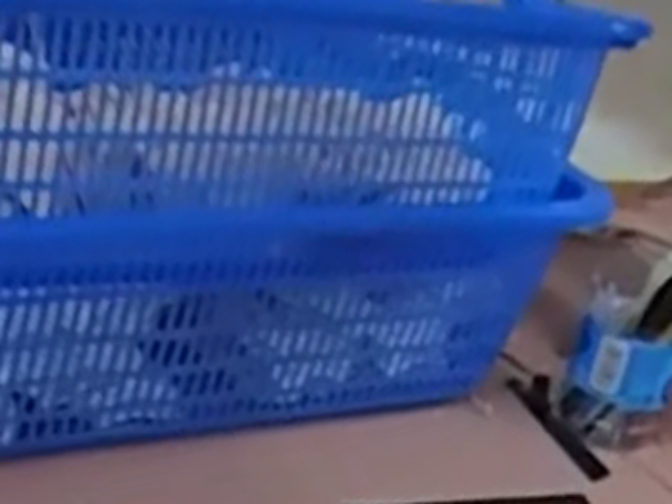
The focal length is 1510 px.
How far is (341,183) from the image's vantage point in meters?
0.852

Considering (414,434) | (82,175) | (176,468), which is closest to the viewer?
(82,175)

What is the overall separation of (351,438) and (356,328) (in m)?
0.072

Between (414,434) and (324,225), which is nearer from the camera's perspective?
(324,225)

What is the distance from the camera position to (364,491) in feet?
2.885

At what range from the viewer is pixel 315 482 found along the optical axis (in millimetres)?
878

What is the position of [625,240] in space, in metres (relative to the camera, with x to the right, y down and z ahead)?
(0.207, -0.007, 1.100)

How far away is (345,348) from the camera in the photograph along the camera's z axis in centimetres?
92.1

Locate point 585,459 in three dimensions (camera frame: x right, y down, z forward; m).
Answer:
(0.162, 0.135, 0.985)

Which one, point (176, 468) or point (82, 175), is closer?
point (82, 175)

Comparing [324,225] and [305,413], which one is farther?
[305,413]

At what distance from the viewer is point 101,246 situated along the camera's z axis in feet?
2.561

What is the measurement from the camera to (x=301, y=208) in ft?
2.726

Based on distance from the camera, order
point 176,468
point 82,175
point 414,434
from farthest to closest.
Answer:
1. point 414,434
2. point 176,468
3. point 82,175

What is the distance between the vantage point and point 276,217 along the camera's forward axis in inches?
32.54

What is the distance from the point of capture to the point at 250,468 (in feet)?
2.894

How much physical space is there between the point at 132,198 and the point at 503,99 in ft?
0.769

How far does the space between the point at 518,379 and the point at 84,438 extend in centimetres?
32.3

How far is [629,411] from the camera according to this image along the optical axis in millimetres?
978

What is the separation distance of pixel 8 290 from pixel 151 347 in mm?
102

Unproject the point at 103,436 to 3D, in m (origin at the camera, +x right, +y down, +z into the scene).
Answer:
(-0.135, 0.107, 0.867)

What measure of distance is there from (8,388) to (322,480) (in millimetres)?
197

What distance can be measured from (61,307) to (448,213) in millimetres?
235
